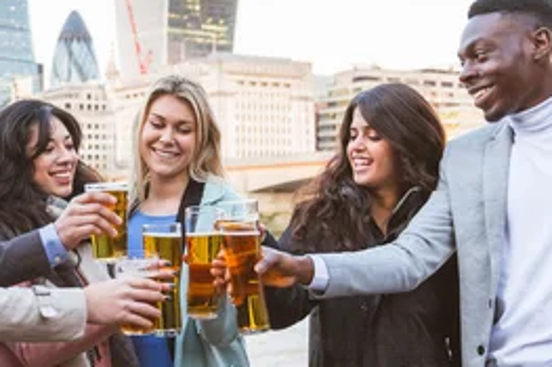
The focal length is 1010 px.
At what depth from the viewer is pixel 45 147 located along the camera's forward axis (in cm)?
218

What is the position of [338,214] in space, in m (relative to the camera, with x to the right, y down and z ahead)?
(0.14, 0.07, 2.25)

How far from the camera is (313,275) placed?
1947mm

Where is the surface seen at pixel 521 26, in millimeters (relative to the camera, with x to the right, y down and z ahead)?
(480, -309, 2072)

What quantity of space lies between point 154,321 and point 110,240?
0.84ft

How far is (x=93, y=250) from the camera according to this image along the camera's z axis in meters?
1.91

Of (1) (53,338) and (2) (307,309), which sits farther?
(2) (307,309)

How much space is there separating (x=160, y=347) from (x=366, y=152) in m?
0.61

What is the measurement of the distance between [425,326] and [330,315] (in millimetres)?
197

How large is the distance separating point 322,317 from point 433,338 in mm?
236

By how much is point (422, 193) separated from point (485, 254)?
27 cm

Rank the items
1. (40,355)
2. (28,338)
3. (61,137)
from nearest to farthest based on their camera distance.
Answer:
1. (28,338)
2. (40,355)
3. (61,137)

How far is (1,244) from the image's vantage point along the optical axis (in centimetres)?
189

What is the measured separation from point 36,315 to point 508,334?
0.96m

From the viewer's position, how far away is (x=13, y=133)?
2.15 m

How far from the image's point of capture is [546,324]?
199 cm

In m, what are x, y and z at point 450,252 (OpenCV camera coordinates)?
(0.35, 0.14, 2.09)

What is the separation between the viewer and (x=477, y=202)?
2.07 metres

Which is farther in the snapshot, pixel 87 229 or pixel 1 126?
pixel 1 126

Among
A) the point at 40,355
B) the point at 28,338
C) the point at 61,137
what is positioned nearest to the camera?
the point at 28,338

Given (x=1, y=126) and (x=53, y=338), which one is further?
(x=1, y=126)

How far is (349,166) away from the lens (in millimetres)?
2298

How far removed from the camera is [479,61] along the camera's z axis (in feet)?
6.83
